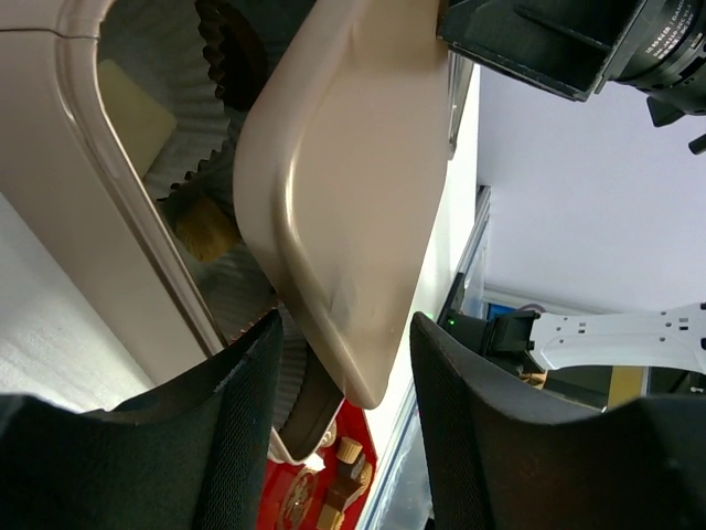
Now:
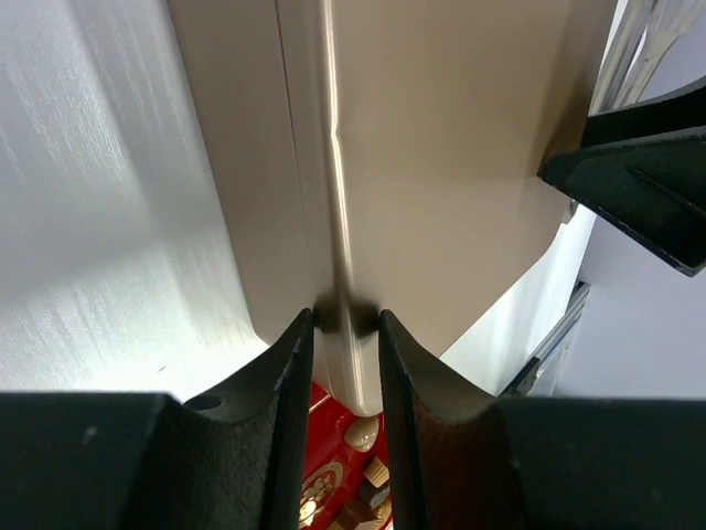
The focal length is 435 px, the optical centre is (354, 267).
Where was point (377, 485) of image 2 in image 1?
[352, 461]
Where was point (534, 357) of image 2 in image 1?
[458, 272]
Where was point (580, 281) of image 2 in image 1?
[480, 185]
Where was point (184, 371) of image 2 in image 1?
hidden
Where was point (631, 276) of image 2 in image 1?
[522, 169]
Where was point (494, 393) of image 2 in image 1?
[432, 320]
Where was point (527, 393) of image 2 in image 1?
[461, 303]
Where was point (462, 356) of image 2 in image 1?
hidden
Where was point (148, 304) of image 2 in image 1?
hidden
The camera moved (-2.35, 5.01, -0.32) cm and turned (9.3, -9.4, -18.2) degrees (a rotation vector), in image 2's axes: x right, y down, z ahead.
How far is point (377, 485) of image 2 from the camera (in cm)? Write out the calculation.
In image 1: (352, 461)
Lens distortion: small
Without the rotation = (352, 461) rotated by (-9.3, 9.4, 18.2) degrees = (347, 552)
Disparity in y = 552 - 485 = 67 px
Pixels from centre = 552 - 267 = 285 px
Depth = (focal length · move down - pixels from centre · move ahead) / disparity = (435 · 5.01 - 285 · (-0.32)) / 67 = (2179.35 - (-91.2)) / 67 = 2270.55 / 67 = 33.9 cm
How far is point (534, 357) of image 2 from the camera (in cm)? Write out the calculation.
In image 1: (458, 272)
Lens distortion: small
Without the rotation = (458, 272) rotated by (-9.3, 9.4, 18.2) degrees = (520, 391)
Disparity in y = 391 - 357 = 34 px
Pixels from centre = 391 - 267 = 124 px
Depth = (focal length · move down - pixels from centre · move ahead) / disparity = (435 · 5.01 - 124 · (-0.32)) / 34 = (2179.35 - (-39.68)) / 34 = 2219.03 / 34 = 65.3 cm
